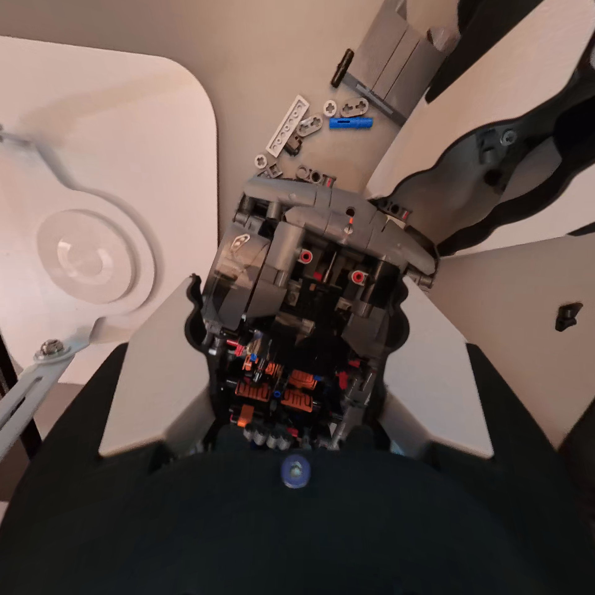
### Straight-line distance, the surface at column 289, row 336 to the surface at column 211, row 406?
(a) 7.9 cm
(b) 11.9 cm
a

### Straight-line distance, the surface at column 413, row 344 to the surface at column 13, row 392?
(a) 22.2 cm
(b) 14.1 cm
a

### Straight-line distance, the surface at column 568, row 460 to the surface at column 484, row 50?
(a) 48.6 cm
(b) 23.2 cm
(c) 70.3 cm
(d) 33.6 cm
d

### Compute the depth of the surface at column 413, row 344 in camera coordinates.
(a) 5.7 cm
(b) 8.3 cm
b

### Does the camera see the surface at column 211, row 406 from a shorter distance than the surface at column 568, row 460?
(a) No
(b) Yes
b

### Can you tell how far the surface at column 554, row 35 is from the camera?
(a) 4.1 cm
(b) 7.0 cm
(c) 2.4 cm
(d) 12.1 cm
b

